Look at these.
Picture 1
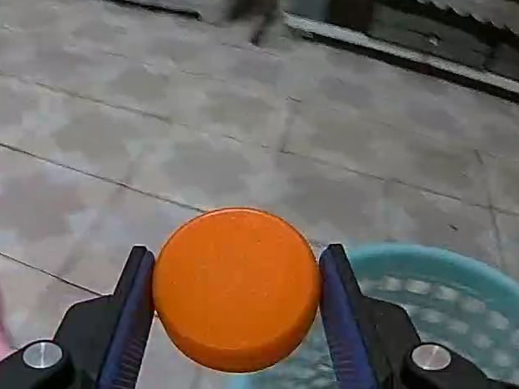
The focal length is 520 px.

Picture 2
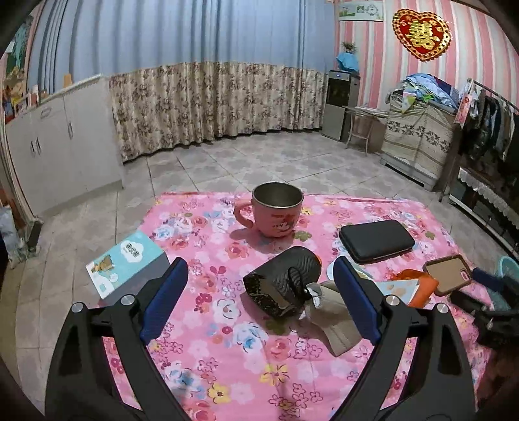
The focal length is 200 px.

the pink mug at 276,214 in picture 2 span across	8 cm
